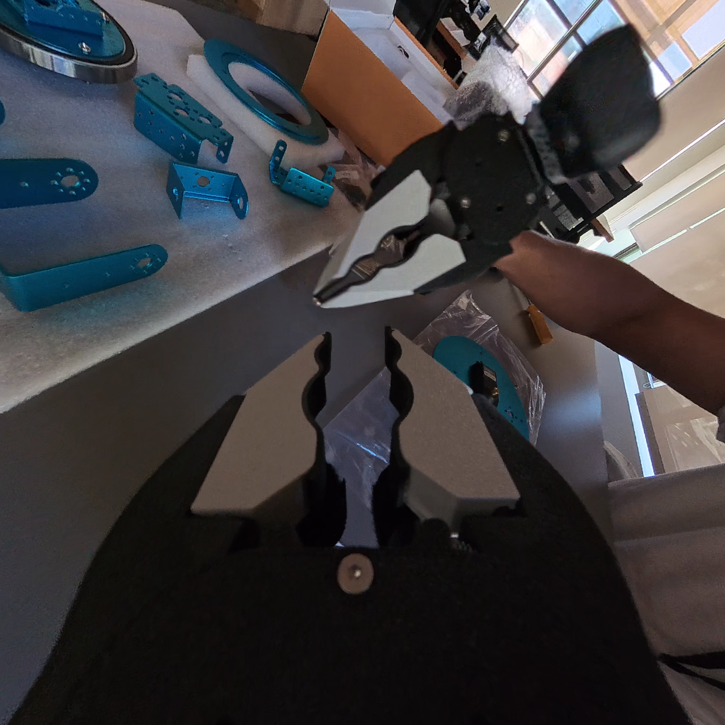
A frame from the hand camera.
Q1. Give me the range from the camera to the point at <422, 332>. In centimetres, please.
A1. 30.6

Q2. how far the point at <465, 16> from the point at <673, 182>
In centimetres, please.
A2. 444.1

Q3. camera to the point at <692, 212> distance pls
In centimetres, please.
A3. 349.6

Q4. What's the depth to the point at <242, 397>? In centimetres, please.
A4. 9.3

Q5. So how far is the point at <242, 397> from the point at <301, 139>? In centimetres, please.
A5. 30.4

